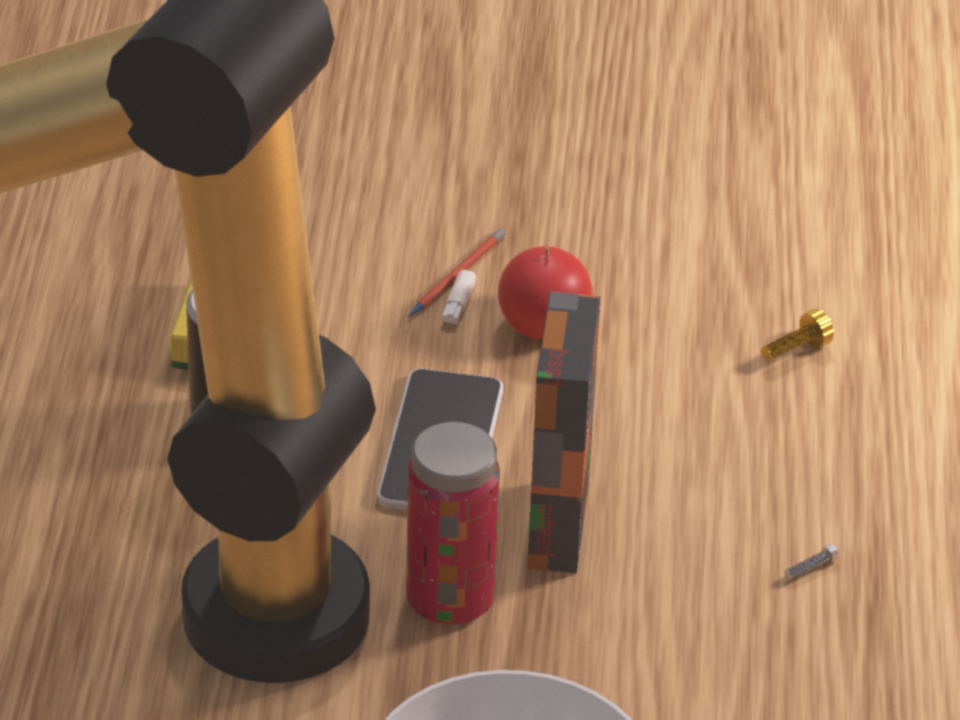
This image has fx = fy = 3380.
Next: the surface at (707,55) or the jar at (452,523), which is closer to the camera?
=> the jar at (452,523)
Find the real distance, not the image one, between the surface at (130,164) and the bolt at (813,561). A rough figure will do.
=> 2 feet
What's the z-distance of the plug at (459,296) from the camera? A rough figure will do.
=> 8 feet
